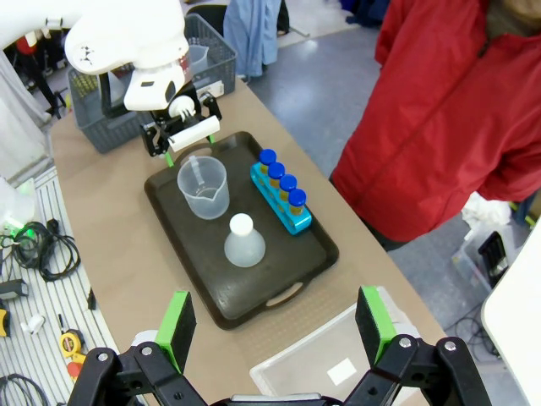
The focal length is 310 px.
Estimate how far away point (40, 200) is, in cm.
81.5
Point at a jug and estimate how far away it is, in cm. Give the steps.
Location: (204, 186)
Edges: (203, 156), (203, 218)
Apparent size = 218 - 156 = 62 px
Physical size ≈ 12.9 cm
Distance from the camera = focal length · physical size / apparent size = 310 · 12.9 / 62 = 64.5 cm
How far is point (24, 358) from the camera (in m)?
0.604
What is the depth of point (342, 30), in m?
2.509
